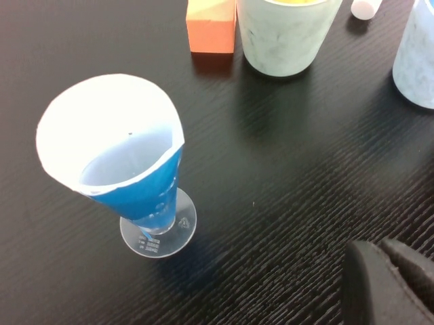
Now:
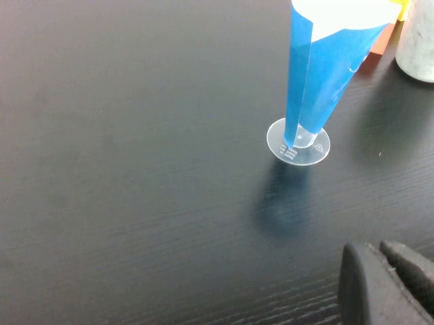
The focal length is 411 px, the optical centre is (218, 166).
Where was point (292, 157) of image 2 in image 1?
[156, 249]
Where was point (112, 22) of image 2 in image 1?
out of view
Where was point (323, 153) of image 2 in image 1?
[190, 228]
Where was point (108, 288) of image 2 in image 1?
out of view
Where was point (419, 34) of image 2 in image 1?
[251, 33]
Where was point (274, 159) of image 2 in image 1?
[136, 259]
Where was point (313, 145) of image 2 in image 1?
[176, 224]
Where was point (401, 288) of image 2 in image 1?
on the gripper
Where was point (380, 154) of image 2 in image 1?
[253, 200]
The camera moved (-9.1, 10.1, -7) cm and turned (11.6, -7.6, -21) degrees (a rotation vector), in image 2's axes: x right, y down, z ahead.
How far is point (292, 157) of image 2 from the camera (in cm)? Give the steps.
Match in image 1: (156, 249)
Lens distortion: small
With the camera's turn undone = (156, 249) rotated by (-11.6, 7.6, 21) degrees = (166, 317)
Parallax in y = 317 - 157 = 160 px
Pixels from centre = 317 - 166 = 151 px
Depth = (focal length * move down - pixels from centre * move ahead) / parallax = (411 * 10.1 - 151 * (-7)) / 160 = (4151.1 - (-1057)) / 160 = 5208.1 / 160 = 32.6 cm
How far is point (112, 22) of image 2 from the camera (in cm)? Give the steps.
Match in image 1: out of view, so can't triangulate
Depth by eye ≈ 45.0 cm
